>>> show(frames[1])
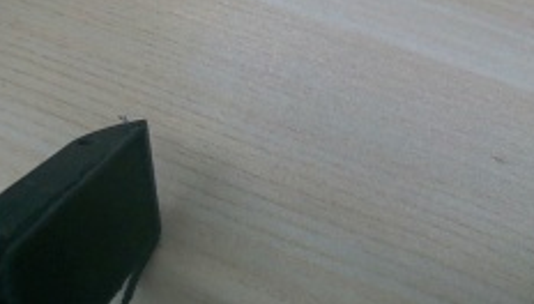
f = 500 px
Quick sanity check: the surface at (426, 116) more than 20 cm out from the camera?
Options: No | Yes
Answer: No
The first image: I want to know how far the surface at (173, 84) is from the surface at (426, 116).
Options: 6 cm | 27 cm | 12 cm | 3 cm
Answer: 6 cm
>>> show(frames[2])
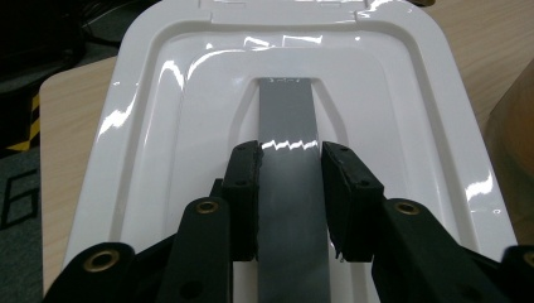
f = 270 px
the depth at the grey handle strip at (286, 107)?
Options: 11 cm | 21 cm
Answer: 11 cm
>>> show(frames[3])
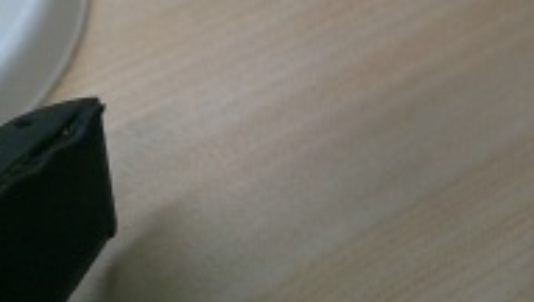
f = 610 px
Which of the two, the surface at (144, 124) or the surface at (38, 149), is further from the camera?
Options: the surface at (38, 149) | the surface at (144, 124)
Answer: the surface at (144, 124)
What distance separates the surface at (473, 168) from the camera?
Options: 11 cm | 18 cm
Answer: 11 cm
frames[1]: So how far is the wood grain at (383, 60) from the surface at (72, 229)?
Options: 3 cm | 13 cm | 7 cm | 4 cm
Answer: 7 cm
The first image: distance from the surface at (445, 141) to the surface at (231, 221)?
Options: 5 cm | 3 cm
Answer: 5 cm
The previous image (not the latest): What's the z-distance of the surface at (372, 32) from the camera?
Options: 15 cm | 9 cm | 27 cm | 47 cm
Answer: 15 cm
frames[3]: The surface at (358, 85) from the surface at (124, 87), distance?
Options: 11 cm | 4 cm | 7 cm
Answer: 4 cm
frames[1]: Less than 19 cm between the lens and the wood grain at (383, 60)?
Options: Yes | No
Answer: Yes
